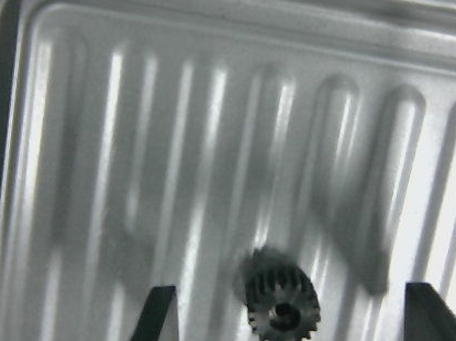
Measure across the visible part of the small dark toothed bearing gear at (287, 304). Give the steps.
True size: about 2.1 cm
Opposite edges: (248, 310), (318, 301)
Size in pixels = sqrt((318 - 248)^2 + (310 - 301)^2) = 71 px
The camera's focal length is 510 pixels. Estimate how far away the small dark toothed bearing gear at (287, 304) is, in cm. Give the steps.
Depth = focal length * true size / size in pixels = 510 * 2.1 / 71 = 15.1 cm
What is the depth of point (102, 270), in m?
0.157
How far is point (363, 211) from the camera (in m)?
0.157
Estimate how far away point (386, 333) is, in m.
0.164
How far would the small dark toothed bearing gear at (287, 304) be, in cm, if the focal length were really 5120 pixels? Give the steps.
Depth = focal length * true size / size in pixels = 5120 * 2.1 / 71 = 151.4 cm
